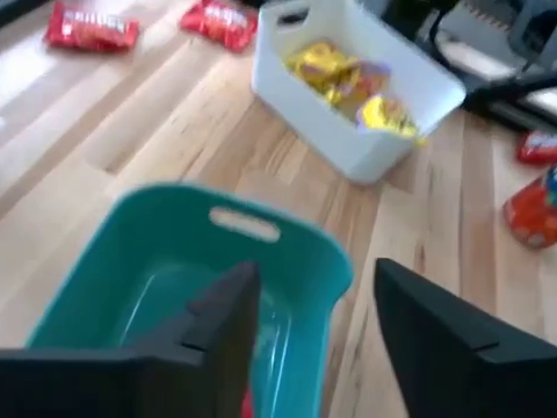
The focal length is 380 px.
The distance from the camera to the spot at pixel <108, 261> is 215 millimetres.
The distance of the spot at pixel <118, 318> from the spot at pixel <108, 261> is about 50 millimetres.
From the lens, the spot at pixel <124, 139> is about 336 millimetres away.
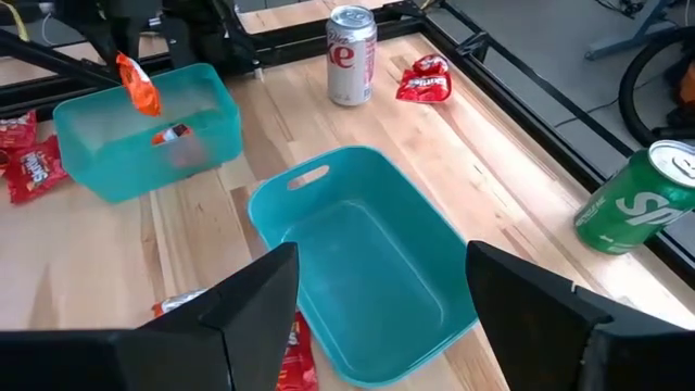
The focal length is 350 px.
The distance from the camera to the spot at pixel <388, 90> is 547 millimetres.
The distance of the spot at pixel <189, 25> from the spot at pixel <430, 314> is about 499 millimetres.
From the lens, the spot at pixel <390, 280> is about 359 millimetres away.
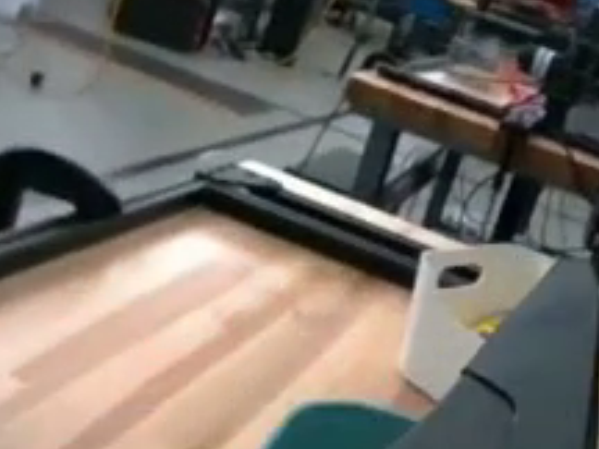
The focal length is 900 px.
The distance from the camera to the spot at pixel <578, 123> is 1869 millimetres.
The distance of the spot at pixel <389, 325> from the spot at pixel <578, 123> is about 1321 millimetres.
From the lens, the spot at pixel <162, 109> is about 4673 millimetres away.
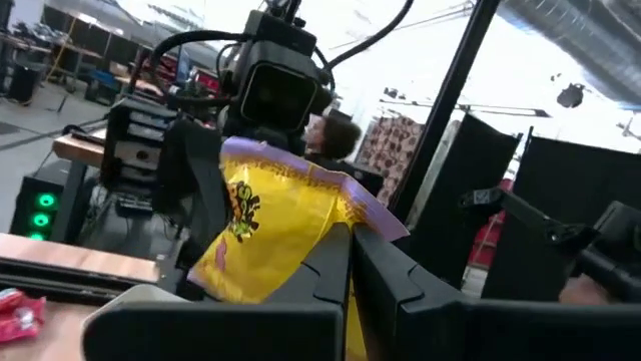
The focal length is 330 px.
The distance from the camera to the spot at pixel <35, 154> is 3295 millimetres.
The distance of the spot at pixel <382, 78> from the spot at pixel <37, 313> is about 4746 millimetres.
From the lens, the spot at pixel <54, 297> is about 533 millimetres away.
